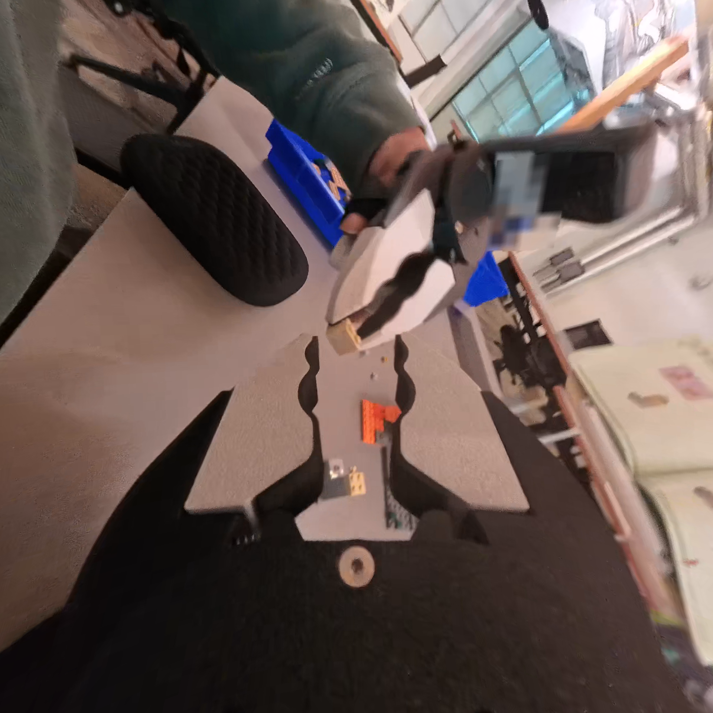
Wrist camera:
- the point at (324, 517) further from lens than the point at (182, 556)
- Yes
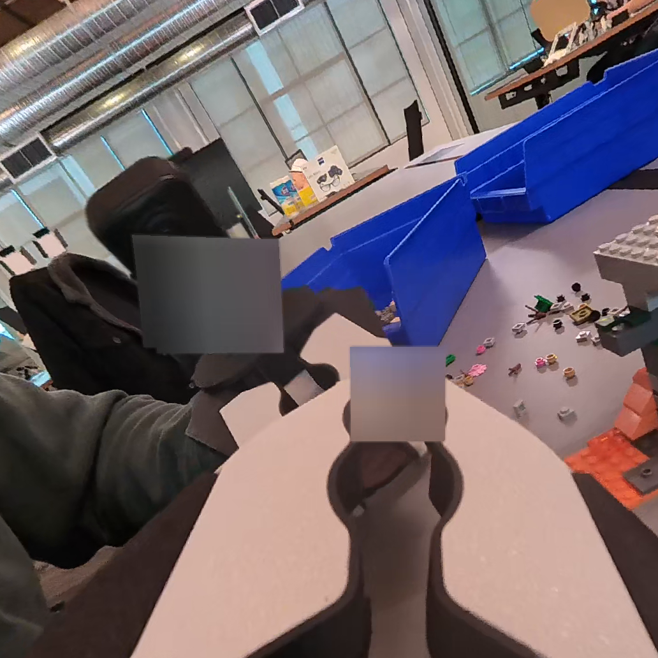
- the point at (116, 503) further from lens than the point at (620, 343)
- Yes
